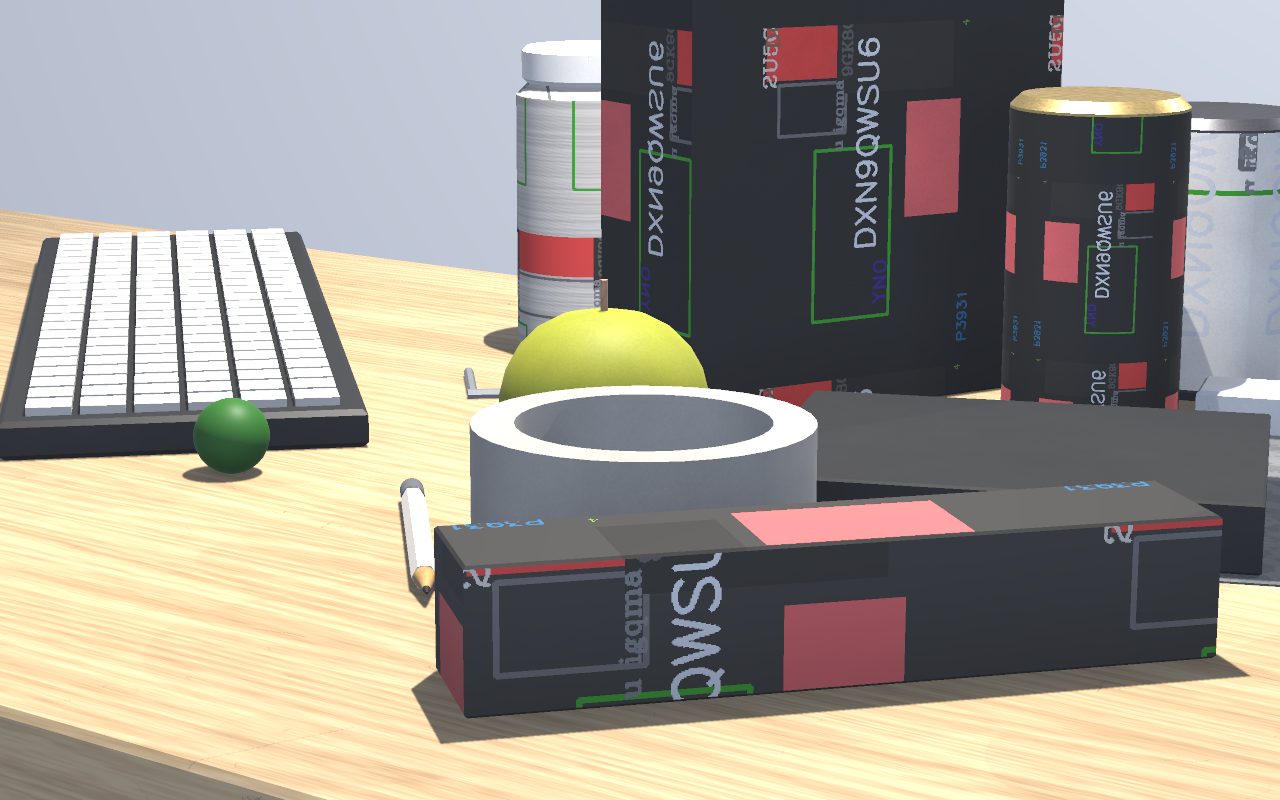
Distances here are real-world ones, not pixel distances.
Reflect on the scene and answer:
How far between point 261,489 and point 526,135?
255 mm

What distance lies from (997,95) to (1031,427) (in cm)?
18.9

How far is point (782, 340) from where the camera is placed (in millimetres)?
998

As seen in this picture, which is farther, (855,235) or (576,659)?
(855,235)

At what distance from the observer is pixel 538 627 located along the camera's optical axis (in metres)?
0.667

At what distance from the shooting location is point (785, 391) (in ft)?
3.290

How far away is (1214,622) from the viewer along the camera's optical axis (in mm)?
715

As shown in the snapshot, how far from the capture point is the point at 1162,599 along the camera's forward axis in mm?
710

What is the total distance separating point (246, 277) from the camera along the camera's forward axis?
1214 mm

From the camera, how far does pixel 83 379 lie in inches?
39.03

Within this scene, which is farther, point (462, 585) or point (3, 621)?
point (3, 621)

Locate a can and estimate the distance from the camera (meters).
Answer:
(1095, 246), 0.959 meters

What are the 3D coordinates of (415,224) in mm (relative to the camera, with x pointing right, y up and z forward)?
(-333, 261, 3956)

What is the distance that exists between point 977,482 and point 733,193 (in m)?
0.201

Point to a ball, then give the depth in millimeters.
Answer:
(231, 435), 905 millimeters

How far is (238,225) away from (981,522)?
342.4cm

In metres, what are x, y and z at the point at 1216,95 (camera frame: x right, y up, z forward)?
(0.774, 0.409, 3.577)

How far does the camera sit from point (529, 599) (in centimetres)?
66.5
